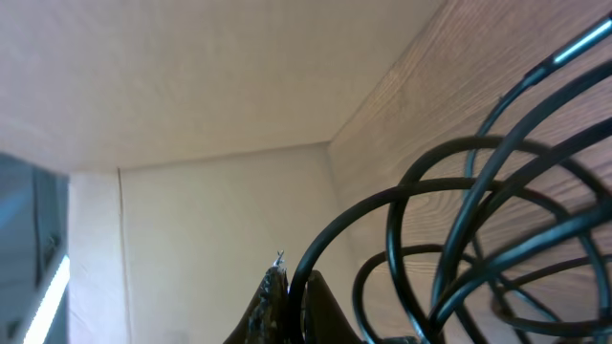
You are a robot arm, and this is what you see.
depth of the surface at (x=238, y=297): 90.6 cm
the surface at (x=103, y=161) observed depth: 77.1 cm
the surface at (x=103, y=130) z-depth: 60.9 cm
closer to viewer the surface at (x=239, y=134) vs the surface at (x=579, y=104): the surface at (x=579, y=104)
